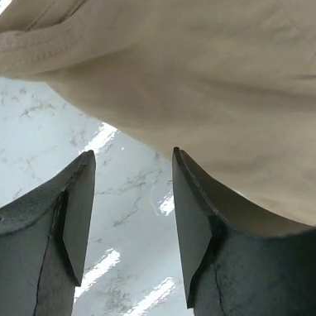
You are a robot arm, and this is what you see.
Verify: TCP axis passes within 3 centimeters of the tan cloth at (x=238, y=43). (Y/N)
N.
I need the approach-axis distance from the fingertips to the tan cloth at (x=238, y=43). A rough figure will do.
Around 0.06 meters.
